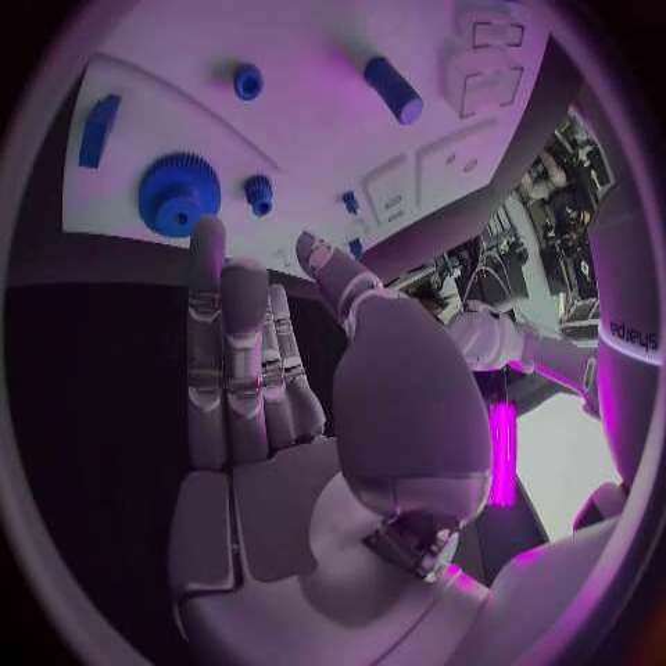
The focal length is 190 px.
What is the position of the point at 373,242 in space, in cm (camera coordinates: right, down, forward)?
(8.8, -13.6, 33.3)

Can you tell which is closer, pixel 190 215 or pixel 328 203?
pixel 190 215

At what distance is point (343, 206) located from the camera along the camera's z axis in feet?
0.68

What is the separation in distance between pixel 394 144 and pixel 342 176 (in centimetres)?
5.8

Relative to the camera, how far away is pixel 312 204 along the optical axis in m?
0.19

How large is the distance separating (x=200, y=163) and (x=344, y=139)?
10.8 cm

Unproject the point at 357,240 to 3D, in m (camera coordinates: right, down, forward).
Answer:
(0.050, -0.122, 0.297)

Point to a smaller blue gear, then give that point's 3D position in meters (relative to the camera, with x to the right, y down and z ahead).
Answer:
[258,192], at (-0.053, -0.087, 0.125)

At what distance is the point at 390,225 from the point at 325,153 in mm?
195

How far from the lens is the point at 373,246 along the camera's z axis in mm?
350

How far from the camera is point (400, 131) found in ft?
0.40

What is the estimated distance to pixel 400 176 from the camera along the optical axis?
0.18 m

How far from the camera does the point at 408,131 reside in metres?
0.12

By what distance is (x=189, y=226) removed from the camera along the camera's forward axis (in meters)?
0.11

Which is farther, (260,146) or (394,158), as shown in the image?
(394,158)

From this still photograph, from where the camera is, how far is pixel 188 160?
3.17 inches

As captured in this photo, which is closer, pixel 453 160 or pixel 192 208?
pixel 192 208

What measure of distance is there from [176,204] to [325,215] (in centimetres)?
16.5
